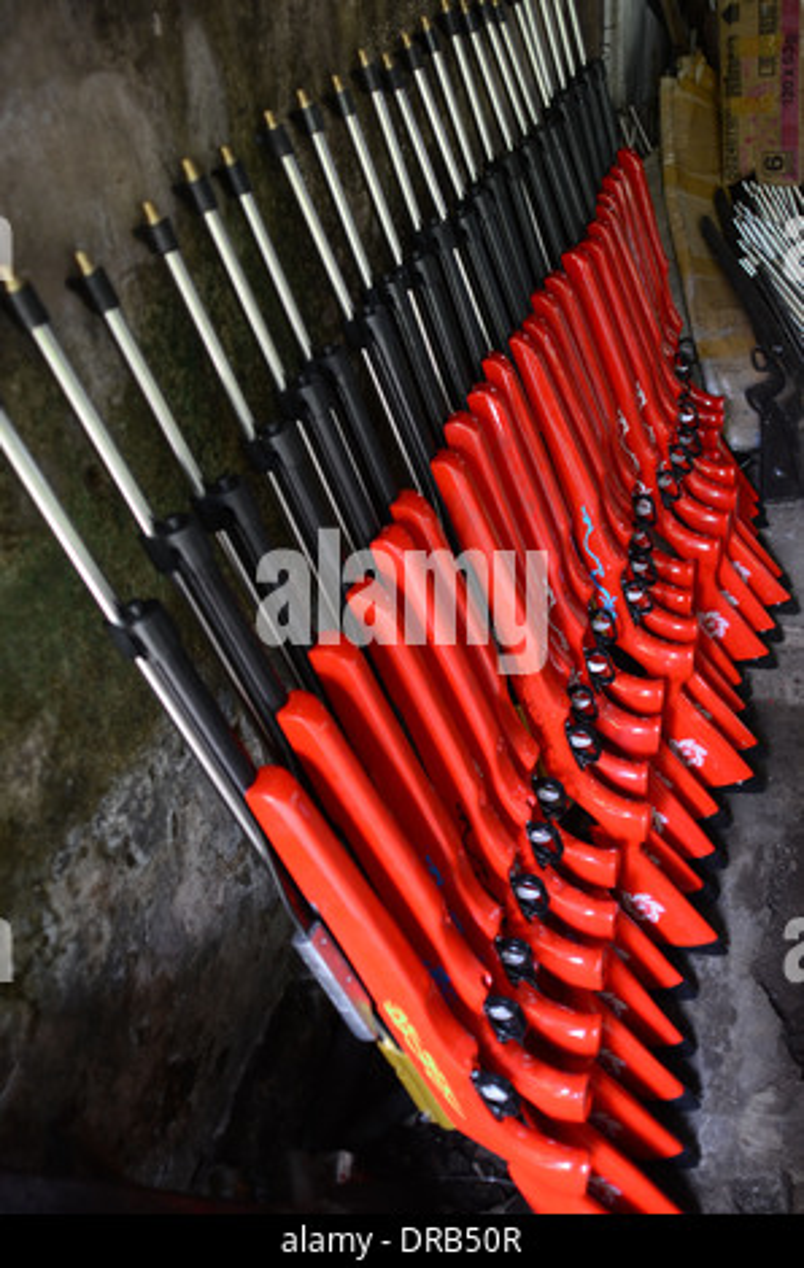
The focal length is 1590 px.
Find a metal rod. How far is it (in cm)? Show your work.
Position in the image: (206, 330)
Endpoints: (147, 203), (254, 438)
Apparent span = √((254 - 147)² + (438 - 203)²) = 258 px
True span ≈ 32.0 cm
Depth = focal length × true span / apparent span = 1590 × 32.0 / 258 = 197.2 cm
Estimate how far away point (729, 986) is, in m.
2.575
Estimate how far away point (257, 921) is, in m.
2.412
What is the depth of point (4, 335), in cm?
177.8
